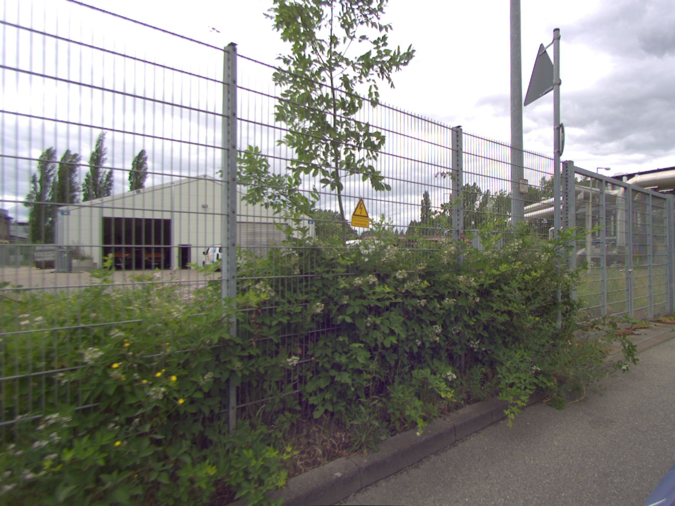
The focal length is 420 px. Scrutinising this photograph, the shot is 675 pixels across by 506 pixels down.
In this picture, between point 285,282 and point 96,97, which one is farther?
point 285,282

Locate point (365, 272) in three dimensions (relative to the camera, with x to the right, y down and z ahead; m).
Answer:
(0.23, 0.15, 3.38)

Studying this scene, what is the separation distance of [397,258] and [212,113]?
1.93 m

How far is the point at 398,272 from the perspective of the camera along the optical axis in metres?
3.28

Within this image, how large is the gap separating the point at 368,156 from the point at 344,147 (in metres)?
0.29

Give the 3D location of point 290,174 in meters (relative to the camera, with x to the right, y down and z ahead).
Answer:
(-0.38, -0.63, 3.50)

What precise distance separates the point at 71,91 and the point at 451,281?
3121 millimetres

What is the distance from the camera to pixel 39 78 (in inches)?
81.5

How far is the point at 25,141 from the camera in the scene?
2.03m

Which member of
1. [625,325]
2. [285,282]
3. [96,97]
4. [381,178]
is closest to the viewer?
[96,97]

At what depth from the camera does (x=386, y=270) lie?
351 cm

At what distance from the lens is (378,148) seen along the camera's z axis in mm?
3562

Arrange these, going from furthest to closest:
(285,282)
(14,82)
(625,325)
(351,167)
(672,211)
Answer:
(672,211) > (625,325) > (351,167) > (285,282) > (14,82)

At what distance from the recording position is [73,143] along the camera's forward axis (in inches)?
85.2

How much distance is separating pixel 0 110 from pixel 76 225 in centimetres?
3483

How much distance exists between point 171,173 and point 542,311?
481 cm

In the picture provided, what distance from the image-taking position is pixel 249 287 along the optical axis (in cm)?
303

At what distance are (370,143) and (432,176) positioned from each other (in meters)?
0.69

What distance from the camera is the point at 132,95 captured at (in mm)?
2334

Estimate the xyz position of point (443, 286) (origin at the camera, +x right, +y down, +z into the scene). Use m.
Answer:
(0.99, 0.30, 3.86)

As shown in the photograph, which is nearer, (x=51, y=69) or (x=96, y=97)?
(x=51, y=69)

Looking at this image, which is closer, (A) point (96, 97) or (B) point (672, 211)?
(A) point (96, 97)

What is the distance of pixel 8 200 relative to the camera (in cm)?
201
